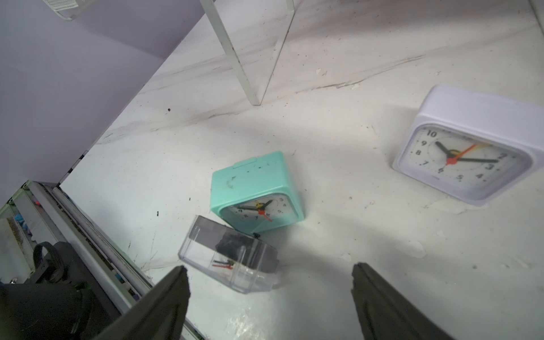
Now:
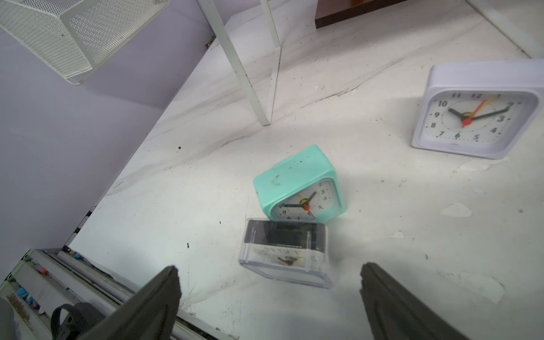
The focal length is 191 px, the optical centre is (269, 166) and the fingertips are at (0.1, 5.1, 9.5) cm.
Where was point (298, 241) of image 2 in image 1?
[232, 252]
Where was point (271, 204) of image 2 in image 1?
[220, 206]
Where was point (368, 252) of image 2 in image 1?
[314, 265]
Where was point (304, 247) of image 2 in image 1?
[235, 260]
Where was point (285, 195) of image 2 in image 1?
[235, 201]
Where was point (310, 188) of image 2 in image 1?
[264, 197]
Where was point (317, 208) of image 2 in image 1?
[277, 212]
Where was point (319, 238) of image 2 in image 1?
[253, 254]
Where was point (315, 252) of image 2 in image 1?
[244, 267]
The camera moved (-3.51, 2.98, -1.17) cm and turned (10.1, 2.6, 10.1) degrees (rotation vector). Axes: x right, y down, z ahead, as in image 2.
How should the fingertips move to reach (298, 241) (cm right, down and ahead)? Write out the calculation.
Match in image 1: (232, 252)
Lens distortion: small
With the camera's turn undone = (232, 252) rotated by (-10.1, -2.6, -10.1) degrees = (239, 304)
Shift in y = 304 - 241 = 63 px
Pixels from centre = 304 - 166 = 138 px
Depth = (focal length × move down - pixels from centre × move ahead) / shift = (191 × 2.98 - 138 × (-1.17)) / 63 = (569.18 - (-161.46)) / 63 = 730.64 / 63 = 11.6 cm
Right of the camera ≈ 1.8 cm
Down from the camera ≈ 4.3 cm
From the fingertips = (right, down, depth) - fingertips = (1.8, 4.3, 11.6) - (0.1, 5.1, 9.5) = (1.7, -0.8, 2.1) cm
Between the fingers? no
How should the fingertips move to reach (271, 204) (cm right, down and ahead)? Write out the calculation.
Match in image 1: (220, 206)
Lens distortion: small
With the camera's turn undone = (220, 206) rotated by (-10.1, -2.6, -10.1) degrees = (219, 253)
Shift in x = 219 - 271 = -52 px
Pixels from centre = 219 - 269 = -50 px
Depth = (focal length × move right - pixels from centre × move ahead) / shift = (191 × (-3.51) - (-50) × (-1.17)) / (-52) = (-670.41 - 58.5) / (-52) = -728.91 / (-52) = 14.0 cm
Right of the camera ≈ 0.2 cm
Down from the camera ≈ 2.6 cm
From the fingertips = (right, down, depth) - fingertips = (0.2, 2.6, 14.0) - (0.1, 5.1, 9.5) = (0.1, -2.5, 4.5) cm
Between the fingers? no
